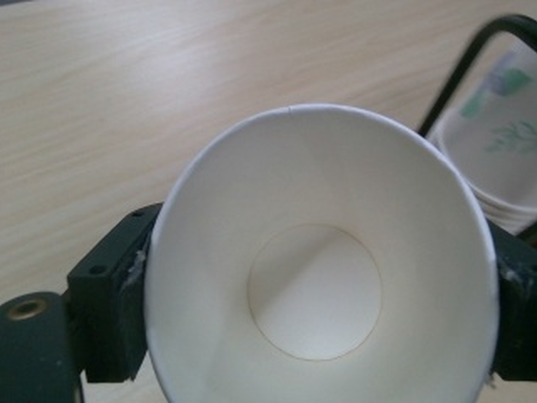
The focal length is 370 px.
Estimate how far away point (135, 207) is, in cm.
21.3
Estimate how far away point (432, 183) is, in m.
0.079
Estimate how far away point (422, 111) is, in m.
0.288
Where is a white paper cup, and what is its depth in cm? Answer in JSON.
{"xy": [319, 277], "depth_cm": 11.0}
